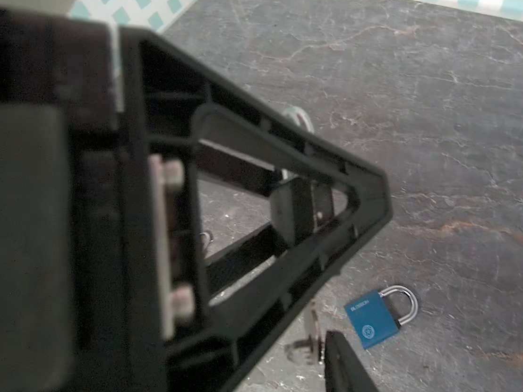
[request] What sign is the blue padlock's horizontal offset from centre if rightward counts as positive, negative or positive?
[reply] Positive
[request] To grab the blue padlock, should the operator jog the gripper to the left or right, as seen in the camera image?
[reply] Right
